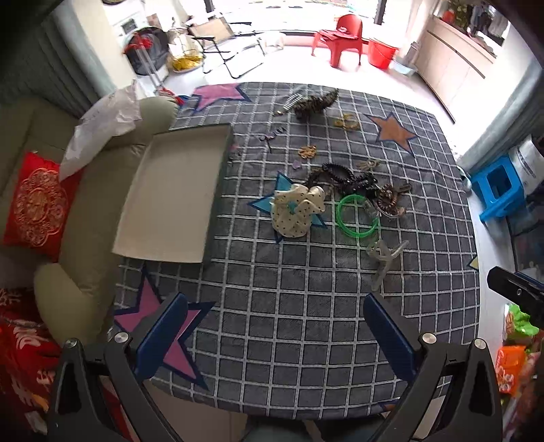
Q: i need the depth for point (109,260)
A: 48.7 cm
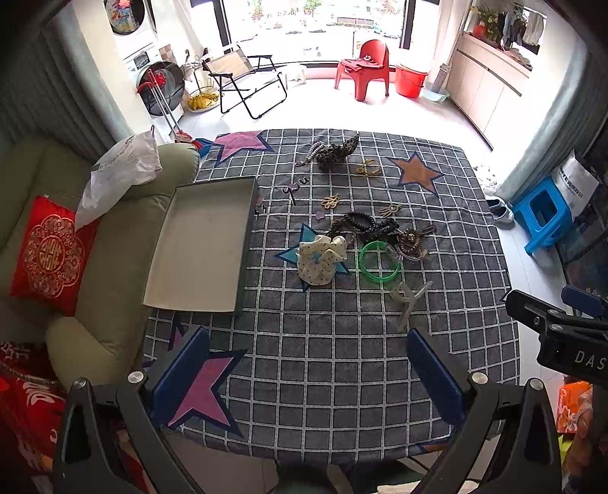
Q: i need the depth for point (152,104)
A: 129.3 cm
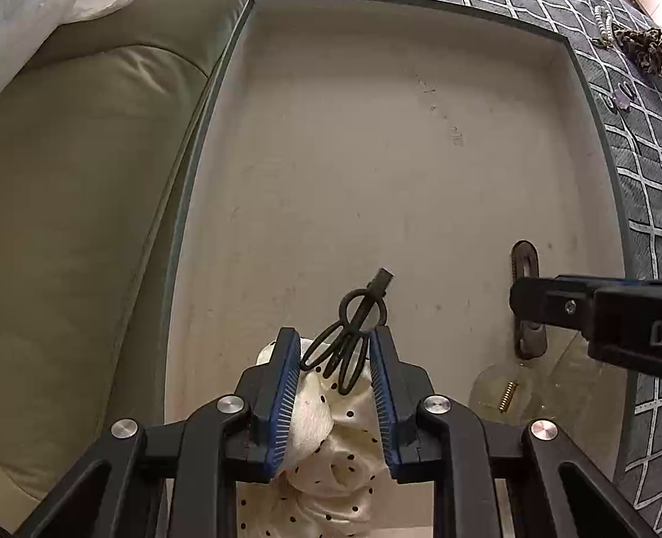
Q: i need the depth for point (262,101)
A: 17.9 cm
